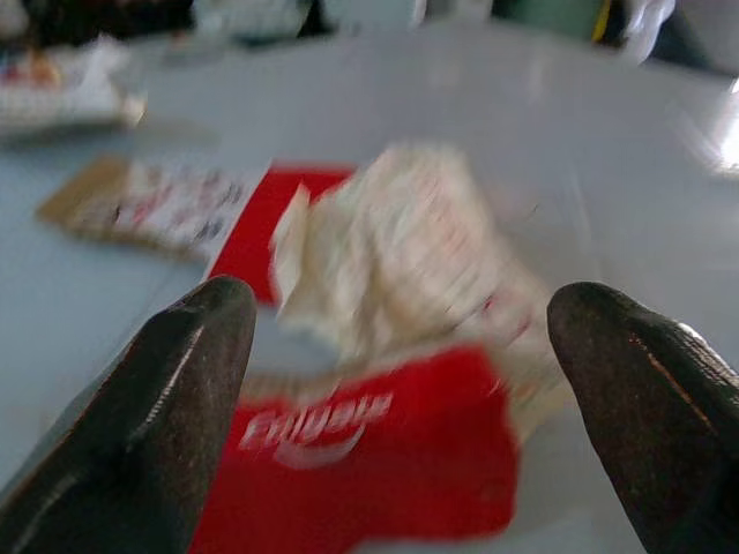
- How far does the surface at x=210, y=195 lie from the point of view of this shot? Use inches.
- About 10.4 inches
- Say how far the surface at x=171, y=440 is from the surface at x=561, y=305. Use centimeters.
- About 7.9 centimeters
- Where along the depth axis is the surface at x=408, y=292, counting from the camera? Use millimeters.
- About 165 millimeters
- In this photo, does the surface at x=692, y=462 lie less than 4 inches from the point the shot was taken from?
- Yes
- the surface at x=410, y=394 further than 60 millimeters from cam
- Yes
